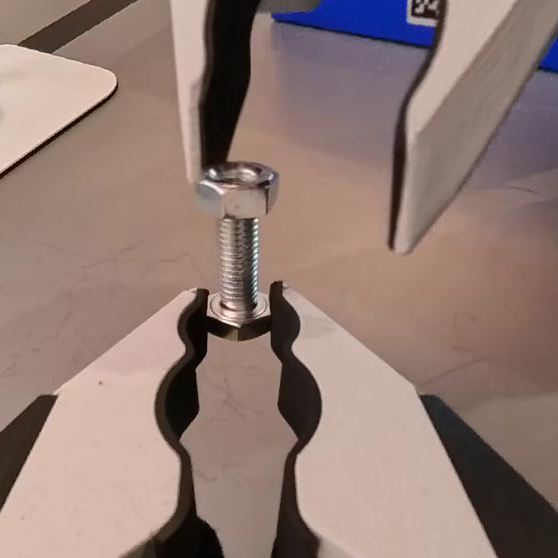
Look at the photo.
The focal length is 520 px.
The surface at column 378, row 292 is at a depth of 235 millimetres.
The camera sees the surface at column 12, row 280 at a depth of 262 millimetres.
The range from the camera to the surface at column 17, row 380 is 217 millimetres.
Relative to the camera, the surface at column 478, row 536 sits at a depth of 67 millimetres.
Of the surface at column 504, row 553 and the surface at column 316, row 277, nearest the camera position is the surface at column 504, row 553.
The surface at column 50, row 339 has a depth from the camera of 232 millimetres.
